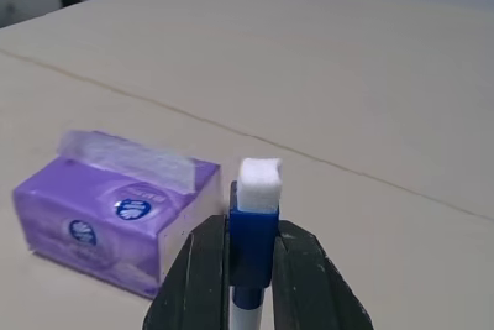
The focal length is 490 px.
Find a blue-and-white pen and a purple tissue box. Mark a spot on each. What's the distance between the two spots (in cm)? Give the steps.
Blue-and-white pen: pixel (255, 208), depth ~ 11.9 cm
Purple tissue box: pixel (114, 226), depth ~ 31.6 cm
Gap across the image ~ 7.0 cm
Depth gap = 31.6 - 11.9 = 19.7 cm
Total distance = sqrt(gap across the image**2 + depth gap**2) = sqrt(7.0**2 + 19.7**2) = 20.9 cm
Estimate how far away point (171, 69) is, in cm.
68.6
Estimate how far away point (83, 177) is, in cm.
35.2
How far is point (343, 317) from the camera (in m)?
0.09
